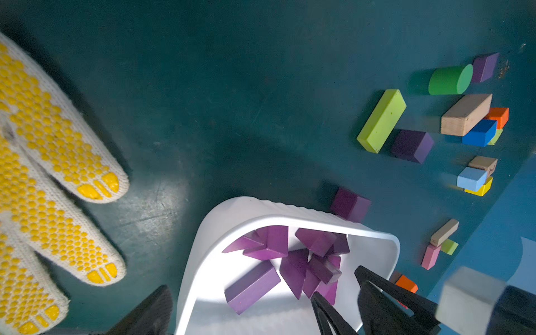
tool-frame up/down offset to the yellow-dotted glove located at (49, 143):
2.3 in up
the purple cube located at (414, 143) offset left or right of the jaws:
7.3 in right
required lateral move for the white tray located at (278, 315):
right
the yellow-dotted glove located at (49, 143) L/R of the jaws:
left
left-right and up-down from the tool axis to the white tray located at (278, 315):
0.7 in right; 6.9 in down
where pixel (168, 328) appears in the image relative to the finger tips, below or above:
below
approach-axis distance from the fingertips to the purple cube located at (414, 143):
6.4 in
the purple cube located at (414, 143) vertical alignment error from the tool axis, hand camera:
0.9 in up
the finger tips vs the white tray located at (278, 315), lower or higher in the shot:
higher
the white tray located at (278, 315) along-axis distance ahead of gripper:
3.4 in
